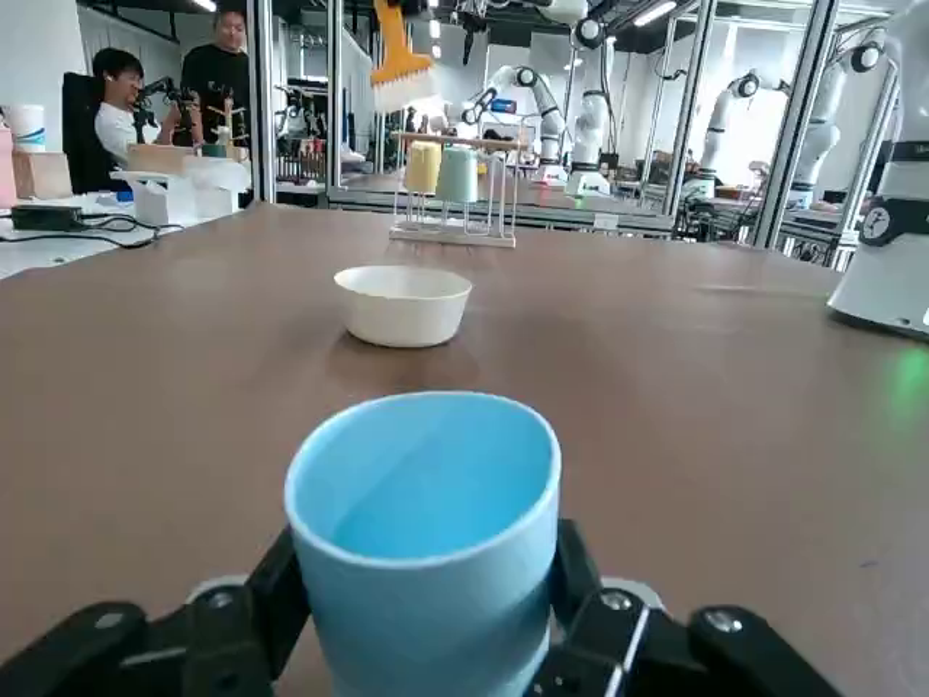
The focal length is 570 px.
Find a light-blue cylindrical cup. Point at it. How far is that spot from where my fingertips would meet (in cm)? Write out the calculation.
Where the fingertips would meet: pixel (437, 539), depth ≈ 15.6 cm
Light-blue cylindrical cup: pixel (421, 497), depth ≈ 17.8 cm
Ahead = object depth − fingertip depth = 17.8 − 15.6 = 2.2 cm
Right of the fingertips ≈ -0.6 cm
Down from the fingertips ≈ -0.6 cm
Distance = √(ahead² + right² + down²) = √(2.2² + (-0.6)² + (-0.6)²) = 2.4 cm
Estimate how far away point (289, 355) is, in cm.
43.0
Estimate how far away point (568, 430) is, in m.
0.352
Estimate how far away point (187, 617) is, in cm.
10.0
